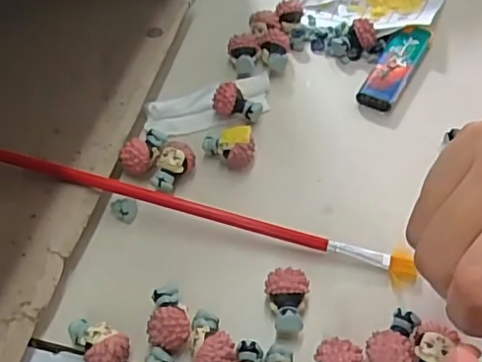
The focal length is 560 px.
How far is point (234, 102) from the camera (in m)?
0.33
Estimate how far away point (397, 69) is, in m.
0.35
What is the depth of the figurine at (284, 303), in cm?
25.8
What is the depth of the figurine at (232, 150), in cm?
31.3
